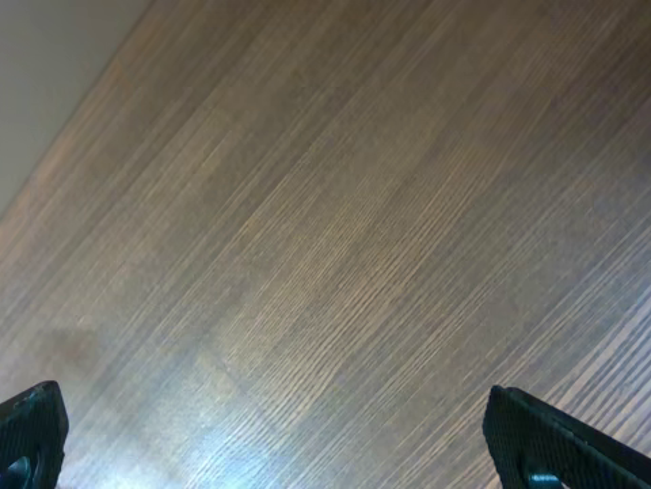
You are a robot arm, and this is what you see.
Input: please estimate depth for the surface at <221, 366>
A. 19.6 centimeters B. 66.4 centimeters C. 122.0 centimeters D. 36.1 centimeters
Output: D. 36.1 centimeters
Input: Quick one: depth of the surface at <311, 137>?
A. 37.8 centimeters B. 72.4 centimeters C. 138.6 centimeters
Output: A. 37.8 centimeters
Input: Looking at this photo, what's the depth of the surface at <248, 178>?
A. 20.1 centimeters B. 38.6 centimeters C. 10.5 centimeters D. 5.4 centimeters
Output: B. 38.6 centimeters
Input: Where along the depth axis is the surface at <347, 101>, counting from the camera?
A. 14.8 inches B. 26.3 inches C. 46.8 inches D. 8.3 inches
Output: A. 14.8 inches
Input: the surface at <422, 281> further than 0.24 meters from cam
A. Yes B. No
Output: A. Yes
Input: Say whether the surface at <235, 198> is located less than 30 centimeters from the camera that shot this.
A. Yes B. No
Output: B. No
